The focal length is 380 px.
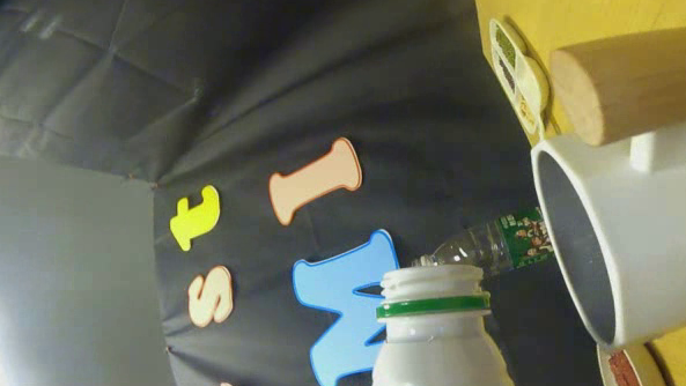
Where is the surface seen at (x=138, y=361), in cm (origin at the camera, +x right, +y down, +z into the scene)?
(-88.3, 66.6, 123.0)

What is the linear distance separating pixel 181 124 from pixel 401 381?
3.801 ft

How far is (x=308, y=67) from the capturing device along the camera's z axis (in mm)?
968

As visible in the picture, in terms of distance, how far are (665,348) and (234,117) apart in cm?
113.5

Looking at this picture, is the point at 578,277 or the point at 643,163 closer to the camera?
the point at 643,163

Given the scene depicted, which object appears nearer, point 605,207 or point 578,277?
point 605,207

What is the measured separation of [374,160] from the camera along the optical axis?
0.89 m

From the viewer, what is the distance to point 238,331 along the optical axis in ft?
3.12

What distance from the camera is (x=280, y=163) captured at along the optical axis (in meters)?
1.02

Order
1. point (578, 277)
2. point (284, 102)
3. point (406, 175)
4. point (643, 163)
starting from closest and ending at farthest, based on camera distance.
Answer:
point (643, 163)
point (578, 277)
point (406, 175)
point (284, 102)

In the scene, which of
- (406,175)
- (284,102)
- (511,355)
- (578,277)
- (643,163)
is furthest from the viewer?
(284,102)

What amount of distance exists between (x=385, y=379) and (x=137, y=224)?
4.939 feet

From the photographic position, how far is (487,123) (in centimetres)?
78.4

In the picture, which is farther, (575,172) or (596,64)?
(575,172)

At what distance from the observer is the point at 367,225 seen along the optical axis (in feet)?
2.77

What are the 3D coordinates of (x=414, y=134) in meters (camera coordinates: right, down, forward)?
(0.156, -0.156, 0.855)

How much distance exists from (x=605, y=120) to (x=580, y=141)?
42mm

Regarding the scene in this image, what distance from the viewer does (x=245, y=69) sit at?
38.56 inches

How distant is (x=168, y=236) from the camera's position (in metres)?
1.21

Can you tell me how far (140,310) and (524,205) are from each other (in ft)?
4.45

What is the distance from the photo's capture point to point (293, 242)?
0.93 meters

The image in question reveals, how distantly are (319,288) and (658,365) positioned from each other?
2.385 feet

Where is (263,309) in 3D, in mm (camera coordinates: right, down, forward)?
(-218, 324, 925)
